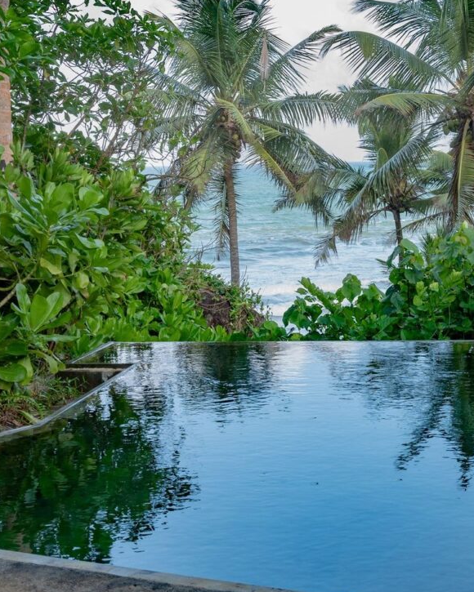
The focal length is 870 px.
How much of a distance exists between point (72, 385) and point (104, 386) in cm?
25

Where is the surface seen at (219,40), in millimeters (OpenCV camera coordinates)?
(-430, -6304, 21140)

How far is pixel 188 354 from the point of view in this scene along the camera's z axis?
575 centimetres

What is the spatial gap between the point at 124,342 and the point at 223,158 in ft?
50.5

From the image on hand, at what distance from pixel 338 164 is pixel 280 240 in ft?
84.5

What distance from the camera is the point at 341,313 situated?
7.35 m

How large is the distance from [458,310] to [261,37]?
627 inches

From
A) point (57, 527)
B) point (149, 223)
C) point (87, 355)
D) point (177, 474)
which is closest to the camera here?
point (57, 527)

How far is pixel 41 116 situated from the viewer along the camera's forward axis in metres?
7.74

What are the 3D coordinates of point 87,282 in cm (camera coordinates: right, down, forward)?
(-75, -7, 432)

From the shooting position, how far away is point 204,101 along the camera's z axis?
21.6m

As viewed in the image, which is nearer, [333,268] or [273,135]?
[273,135]

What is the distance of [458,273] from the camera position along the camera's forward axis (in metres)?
6.64

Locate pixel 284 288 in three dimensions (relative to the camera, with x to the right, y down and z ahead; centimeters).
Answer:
(205, -32, 3745)

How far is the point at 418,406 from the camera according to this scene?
4.01 m

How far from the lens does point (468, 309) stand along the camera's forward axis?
6.91 metres

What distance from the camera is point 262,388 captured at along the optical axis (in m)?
4.51

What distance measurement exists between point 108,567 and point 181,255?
7856 mm

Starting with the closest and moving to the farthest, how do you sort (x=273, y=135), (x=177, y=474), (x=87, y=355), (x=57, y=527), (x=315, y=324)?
(x=57, y=527)
(x=177, y=474)
(x=87, y=355)
(x=315, y=324)
(x=273, y=135)

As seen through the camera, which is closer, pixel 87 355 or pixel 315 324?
pixel 87 355

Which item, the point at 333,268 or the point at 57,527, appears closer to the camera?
the point at 57,527

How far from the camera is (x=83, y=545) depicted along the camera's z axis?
247cm

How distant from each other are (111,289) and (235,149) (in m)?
17.0
